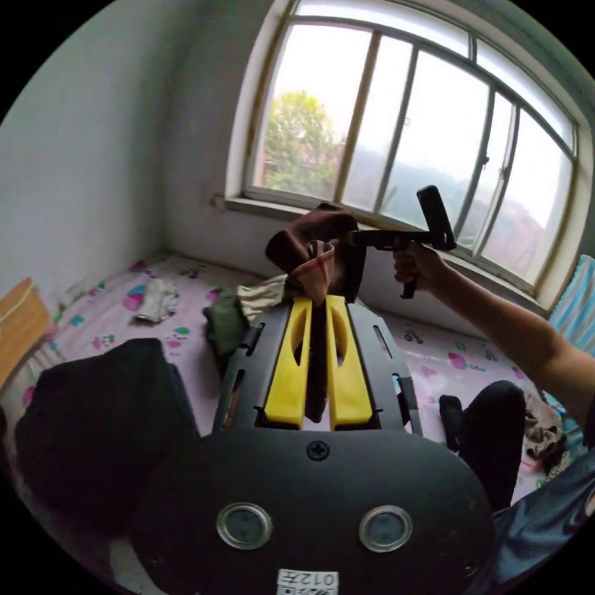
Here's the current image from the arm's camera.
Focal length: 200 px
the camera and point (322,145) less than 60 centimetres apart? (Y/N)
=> N
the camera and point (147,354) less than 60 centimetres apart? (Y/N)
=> Y
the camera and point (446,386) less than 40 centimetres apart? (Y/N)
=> N
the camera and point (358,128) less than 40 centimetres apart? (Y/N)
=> N
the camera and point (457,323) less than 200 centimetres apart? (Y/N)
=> Y
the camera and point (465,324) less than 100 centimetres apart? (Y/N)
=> N
